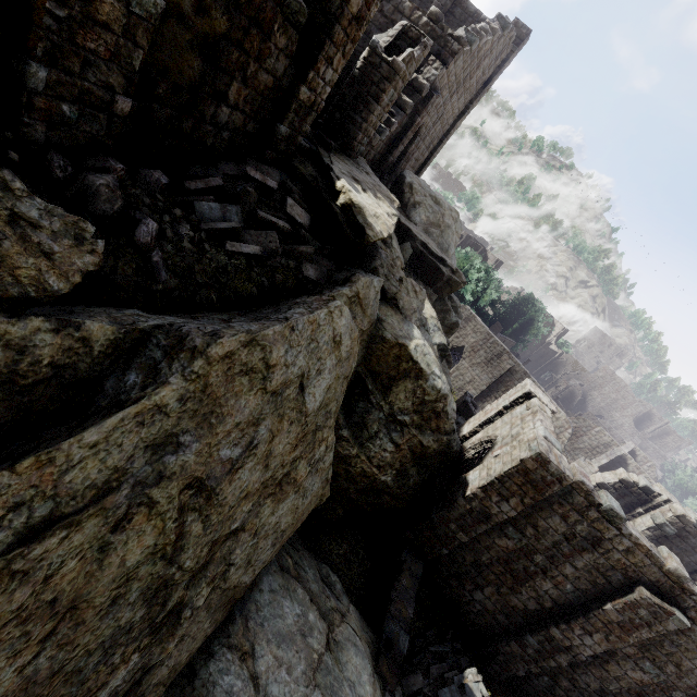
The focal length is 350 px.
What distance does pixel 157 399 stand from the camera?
4.01 m

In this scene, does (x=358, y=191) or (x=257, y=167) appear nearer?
(x=257, y=167)

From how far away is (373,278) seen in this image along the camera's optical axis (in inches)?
380

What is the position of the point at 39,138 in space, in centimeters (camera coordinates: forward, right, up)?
(459, -407, 276)

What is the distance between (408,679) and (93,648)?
10.1m

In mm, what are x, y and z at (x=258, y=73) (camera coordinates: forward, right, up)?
(7203, -1857, 5684)

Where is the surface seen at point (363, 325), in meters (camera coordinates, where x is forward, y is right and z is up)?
(9.53, 0.40, 0.64)

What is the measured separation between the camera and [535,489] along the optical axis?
1052 cm

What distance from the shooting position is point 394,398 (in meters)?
10.7

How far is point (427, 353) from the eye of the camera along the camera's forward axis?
436 inches

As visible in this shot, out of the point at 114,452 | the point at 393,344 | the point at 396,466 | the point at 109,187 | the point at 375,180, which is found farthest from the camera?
the point at 375,180

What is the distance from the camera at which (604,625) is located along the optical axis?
10.8 meters

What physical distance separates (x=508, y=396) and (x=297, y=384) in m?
12.1

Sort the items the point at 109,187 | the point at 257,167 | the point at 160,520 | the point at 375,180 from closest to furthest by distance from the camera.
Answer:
1. the point at 160,520
2. the point at 109,187
3. the point at 257,167
4. the point at 375,180

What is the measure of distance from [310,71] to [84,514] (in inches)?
367

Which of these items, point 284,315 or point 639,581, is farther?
point 639,581

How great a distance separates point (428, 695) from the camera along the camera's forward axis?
34.1ft

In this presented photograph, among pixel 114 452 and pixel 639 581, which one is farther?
pixel 639 581

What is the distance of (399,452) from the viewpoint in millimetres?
10820

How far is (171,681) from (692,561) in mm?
24984

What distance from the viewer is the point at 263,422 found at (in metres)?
5.72

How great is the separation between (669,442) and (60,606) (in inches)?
4054

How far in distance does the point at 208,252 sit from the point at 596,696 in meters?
18.5
